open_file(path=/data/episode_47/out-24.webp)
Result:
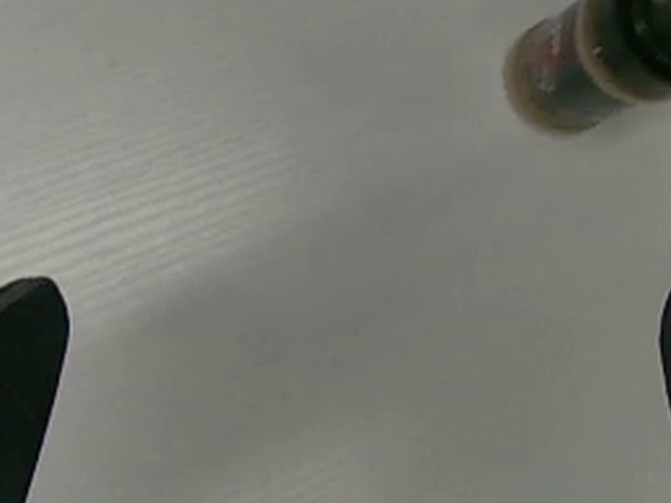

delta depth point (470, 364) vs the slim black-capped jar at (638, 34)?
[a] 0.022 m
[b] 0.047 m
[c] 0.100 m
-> [c] 0.100 m
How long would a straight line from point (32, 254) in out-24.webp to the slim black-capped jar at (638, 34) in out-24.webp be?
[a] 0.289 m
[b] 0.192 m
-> [b] 0.192 m
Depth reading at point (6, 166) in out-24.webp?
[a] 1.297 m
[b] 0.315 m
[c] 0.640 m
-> [b] 0.315 m
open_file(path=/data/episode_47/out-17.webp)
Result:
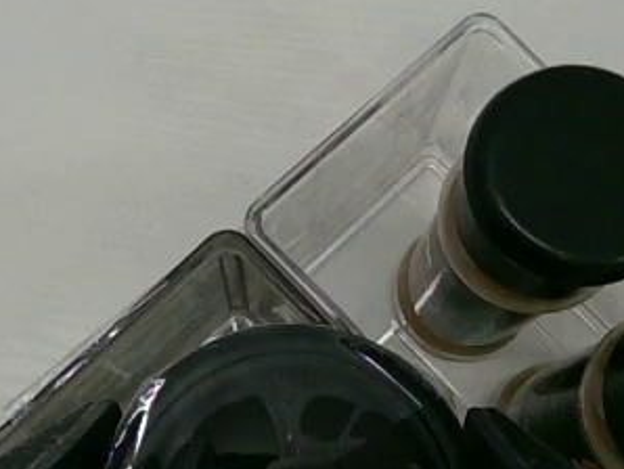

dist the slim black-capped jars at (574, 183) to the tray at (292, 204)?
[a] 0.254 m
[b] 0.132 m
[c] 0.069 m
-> [c] 0.069 m
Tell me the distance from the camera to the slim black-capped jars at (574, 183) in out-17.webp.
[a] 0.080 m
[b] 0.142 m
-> [b] 0.142 m
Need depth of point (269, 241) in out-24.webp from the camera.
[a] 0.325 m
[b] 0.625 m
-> [a] 0.325 m
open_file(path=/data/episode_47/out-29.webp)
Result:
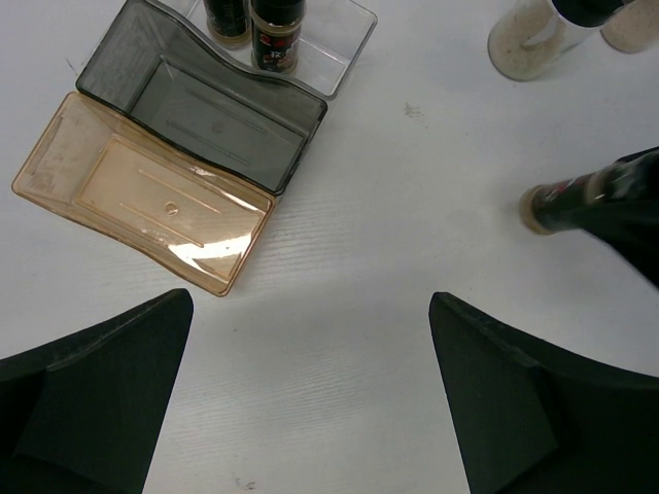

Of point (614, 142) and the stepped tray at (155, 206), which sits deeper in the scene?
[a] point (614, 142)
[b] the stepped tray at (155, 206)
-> [a] point (614, 142)
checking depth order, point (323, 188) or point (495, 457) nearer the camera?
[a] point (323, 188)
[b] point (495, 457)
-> [b] point (495, 457)
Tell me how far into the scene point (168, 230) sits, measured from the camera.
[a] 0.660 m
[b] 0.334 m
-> [b] 0.334 m
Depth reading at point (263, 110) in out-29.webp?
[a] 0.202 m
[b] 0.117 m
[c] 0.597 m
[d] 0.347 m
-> [d] 0.347 m
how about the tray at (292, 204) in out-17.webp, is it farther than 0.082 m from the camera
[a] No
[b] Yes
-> [b] Yes
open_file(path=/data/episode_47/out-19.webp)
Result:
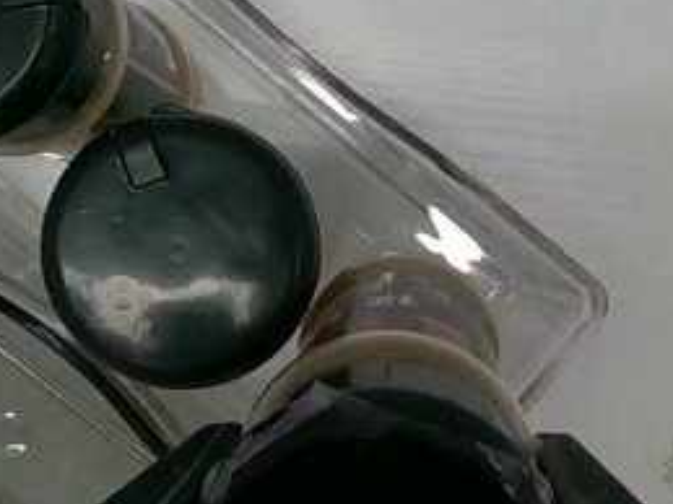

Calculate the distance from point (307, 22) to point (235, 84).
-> 0.023 m
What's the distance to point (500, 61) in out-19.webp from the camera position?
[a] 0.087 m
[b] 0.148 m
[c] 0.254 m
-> [c] 0.254 m
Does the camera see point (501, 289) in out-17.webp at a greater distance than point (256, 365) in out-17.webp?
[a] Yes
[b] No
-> [a] Yes
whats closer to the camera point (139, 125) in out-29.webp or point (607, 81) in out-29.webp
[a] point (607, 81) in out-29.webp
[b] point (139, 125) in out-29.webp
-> [b] point (139, 125) in out-29.webp
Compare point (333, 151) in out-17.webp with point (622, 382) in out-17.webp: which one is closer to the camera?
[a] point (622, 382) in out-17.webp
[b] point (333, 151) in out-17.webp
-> [a] point (622, 382) in out-17.webp
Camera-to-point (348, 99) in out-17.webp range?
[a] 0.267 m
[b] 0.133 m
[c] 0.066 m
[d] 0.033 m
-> [a] 0.267 m
